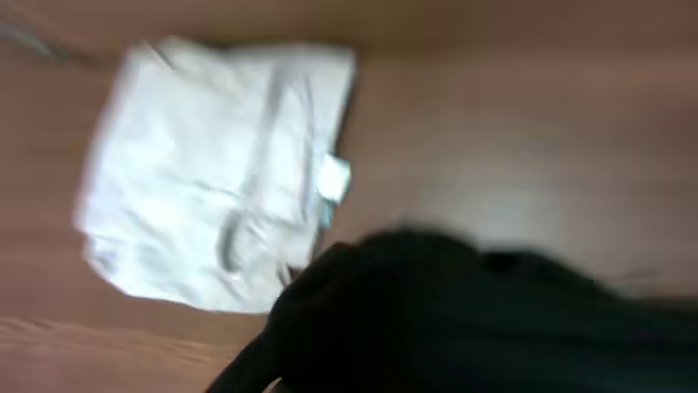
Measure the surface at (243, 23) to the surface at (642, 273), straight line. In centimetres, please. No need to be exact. 52
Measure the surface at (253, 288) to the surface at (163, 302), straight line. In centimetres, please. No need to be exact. 16
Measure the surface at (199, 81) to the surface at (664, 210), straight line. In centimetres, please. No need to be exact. 51
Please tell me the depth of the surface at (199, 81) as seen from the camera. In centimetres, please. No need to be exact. 37
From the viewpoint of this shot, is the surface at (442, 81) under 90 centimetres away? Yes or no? yes
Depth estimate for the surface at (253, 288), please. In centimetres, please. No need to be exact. 37
